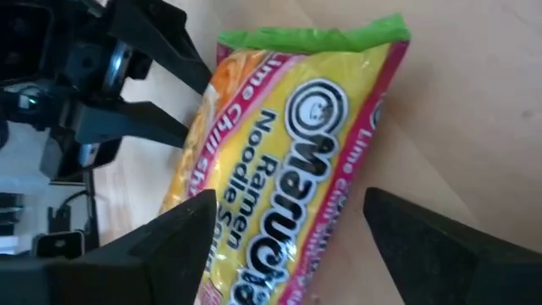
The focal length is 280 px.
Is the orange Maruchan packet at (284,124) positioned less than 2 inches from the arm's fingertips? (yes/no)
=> yes
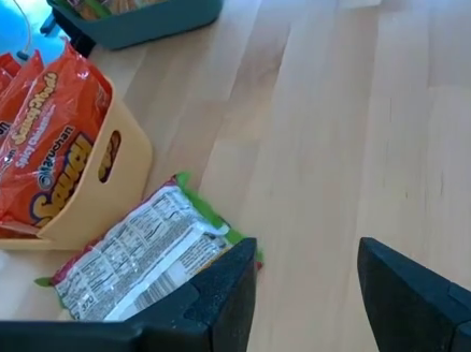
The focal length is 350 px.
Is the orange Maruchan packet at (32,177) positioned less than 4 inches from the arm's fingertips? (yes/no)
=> no
